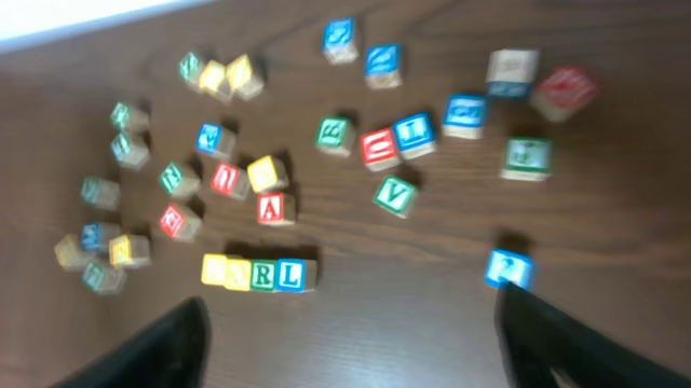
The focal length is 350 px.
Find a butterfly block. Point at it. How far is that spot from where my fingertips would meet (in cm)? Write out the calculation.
Where the fingertips would meet: at (341, 320), depth ≈ 9.5 cm
Butterfly block: at (382, 64), depth ≈ 34.8 cm
Ahead = object depth - fingertip depth = 34.8 - 9.5 = 25.3 cm
Right of the fingertips ≈ 4.1 cm
Down from the fingertips ≈ -16.3 cm
Distance = √(ahead² + right² + down²) = √(25.3² + 4.1² + (-16.3)²) = 30.4 cm
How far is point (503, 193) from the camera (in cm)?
31.8
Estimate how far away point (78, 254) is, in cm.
45.0
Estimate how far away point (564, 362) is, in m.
0.070
